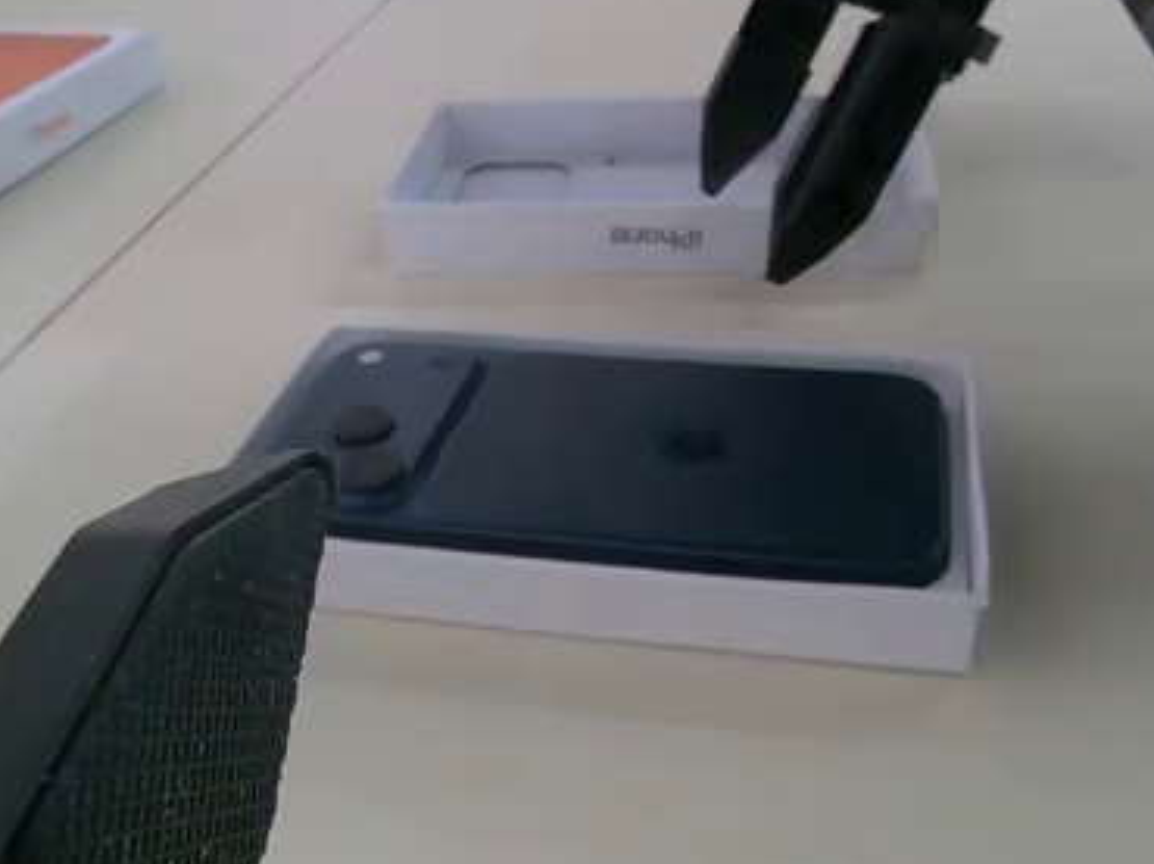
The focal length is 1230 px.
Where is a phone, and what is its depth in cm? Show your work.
Location: (628, 460)
Endpoints: (256, 428), (949, 486)
Apparent size = √((949 − 256)² + (486 − 428)²) = 695 px
True size ≈ 16.5 cm
Distance from the camera = focal length × true size / apparent size = 1230 × 16.5 / 695 = 29.2 cm
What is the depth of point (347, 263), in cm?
41.7
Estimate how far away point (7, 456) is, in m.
0.335
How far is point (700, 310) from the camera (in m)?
0.376
